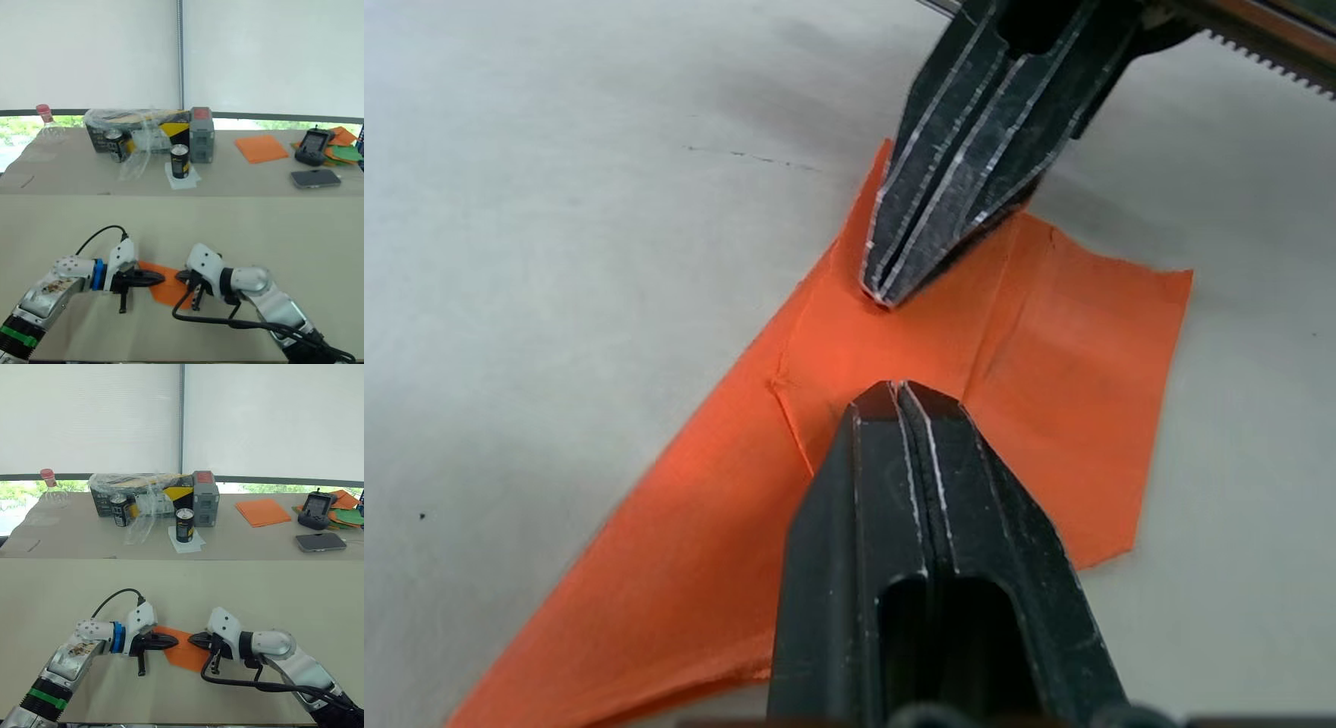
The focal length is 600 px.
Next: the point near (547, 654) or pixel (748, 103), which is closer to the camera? point near (547, 654)
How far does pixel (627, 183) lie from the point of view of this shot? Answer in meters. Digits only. 0.127
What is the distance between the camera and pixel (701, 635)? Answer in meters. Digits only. 0.079
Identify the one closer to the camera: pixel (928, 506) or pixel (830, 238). pixel (928, 506)
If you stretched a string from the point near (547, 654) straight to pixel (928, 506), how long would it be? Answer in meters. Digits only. 0.053
